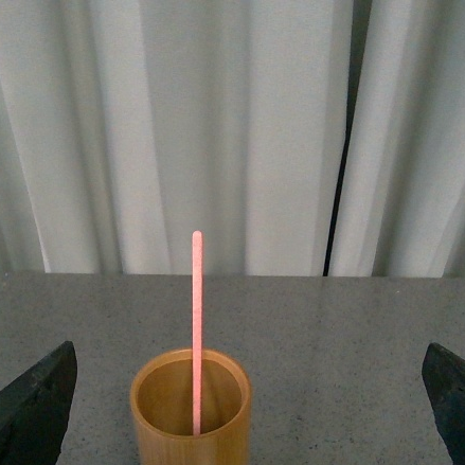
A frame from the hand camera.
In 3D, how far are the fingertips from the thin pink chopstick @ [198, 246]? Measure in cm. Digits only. 19.8
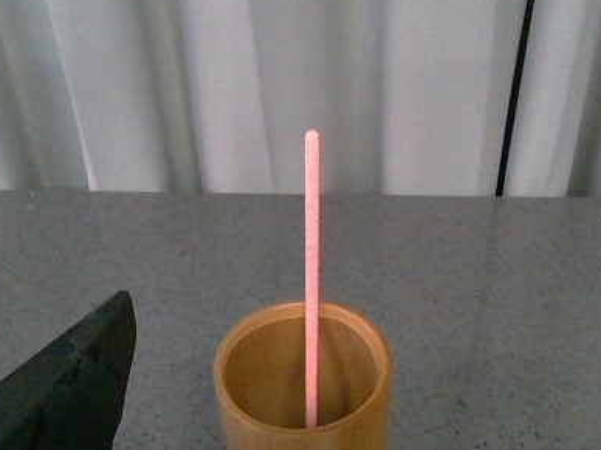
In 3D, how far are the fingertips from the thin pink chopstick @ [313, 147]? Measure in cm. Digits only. 19.7
